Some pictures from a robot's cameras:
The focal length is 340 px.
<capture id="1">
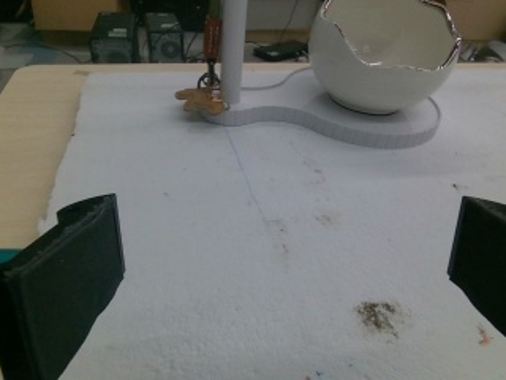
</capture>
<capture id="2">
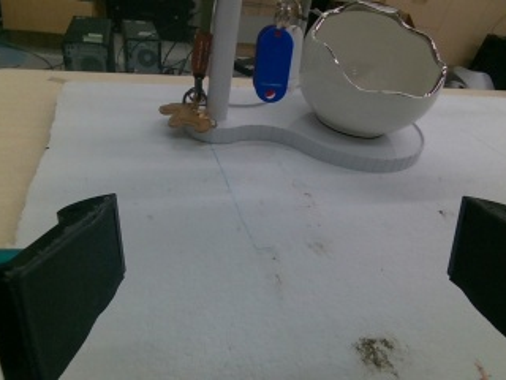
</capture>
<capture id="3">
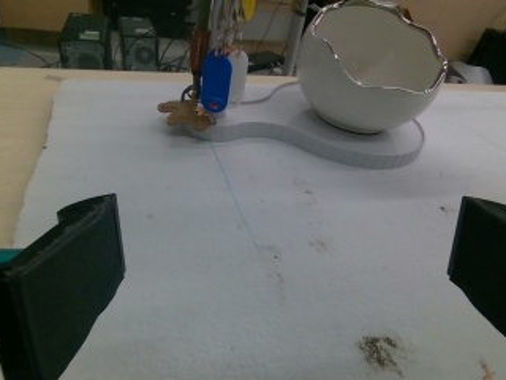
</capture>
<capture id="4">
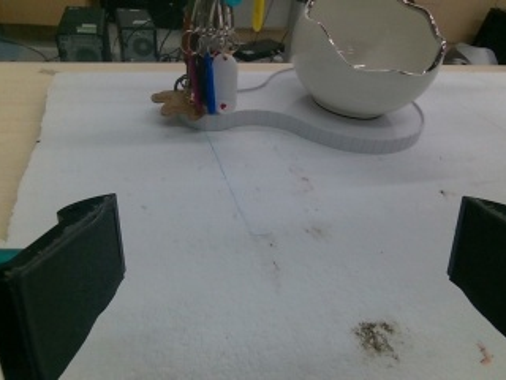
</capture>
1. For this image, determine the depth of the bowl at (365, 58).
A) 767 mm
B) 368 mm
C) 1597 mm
B
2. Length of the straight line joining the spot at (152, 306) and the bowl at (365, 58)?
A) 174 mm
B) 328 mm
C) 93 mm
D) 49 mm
B
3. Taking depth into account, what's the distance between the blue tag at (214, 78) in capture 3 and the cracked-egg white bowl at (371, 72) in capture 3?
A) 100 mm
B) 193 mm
B
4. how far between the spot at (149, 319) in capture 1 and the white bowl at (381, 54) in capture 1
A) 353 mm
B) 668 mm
A
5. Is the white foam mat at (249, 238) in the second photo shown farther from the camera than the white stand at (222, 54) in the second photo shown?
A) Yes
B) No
B
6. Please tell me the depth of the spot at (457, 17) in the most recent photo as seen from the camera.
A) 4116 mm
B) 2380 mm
B
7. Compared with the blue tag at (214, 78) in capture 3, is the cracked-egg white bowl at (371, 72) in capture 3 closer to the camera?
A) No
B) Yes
A
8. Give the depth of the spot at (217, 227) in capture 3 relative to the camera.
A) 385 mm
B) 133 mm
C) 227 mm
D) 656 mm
C
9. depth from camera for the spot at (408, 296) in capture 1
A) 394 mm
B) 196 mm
B
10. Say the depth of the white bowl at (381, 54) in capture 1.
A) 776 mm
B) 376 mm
B
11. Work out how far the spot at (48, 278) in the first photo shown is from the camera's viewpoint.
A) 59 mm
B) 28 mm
A
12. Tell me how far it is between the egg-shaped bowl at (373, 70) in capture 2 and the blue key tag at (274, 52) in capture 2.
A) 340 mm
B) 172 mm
B
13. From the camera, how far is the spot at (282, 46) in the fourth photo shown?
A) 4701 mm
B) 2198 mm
B
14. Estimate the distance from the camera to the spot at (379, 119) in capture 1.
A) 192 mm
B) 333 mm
B
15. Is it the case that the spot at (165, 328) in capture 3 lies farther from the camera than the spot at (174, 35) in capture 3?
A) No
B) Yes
A
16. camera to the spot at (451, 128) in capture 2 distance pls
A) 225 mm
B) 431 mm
B
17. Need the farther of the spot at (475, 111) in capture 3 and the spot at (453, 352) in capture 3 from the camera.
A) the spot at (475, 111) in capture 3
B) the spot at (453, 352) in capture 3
A
